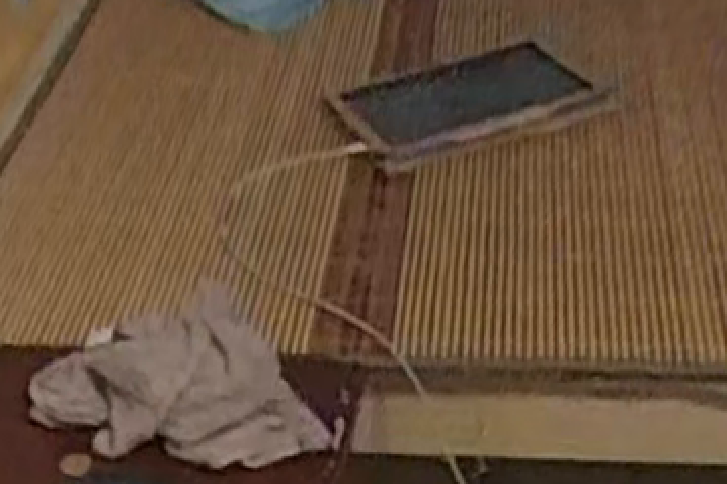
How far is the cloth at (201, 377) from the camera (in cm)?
82.0
